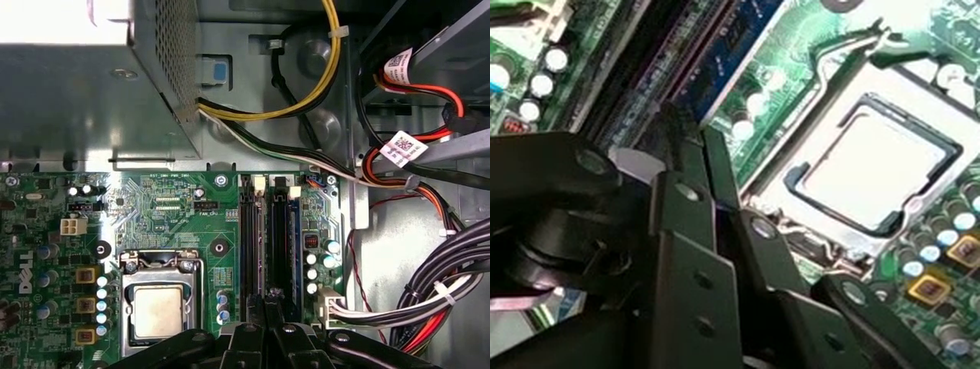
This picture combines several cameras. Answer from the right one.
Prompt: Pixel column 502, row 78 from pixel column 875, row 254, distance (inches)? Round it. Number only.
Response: 5

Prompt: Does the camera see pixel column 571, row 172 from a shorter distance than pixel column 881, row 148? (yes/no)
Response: yes

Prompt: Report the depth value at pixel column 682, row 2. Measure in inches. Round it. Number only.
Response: 7

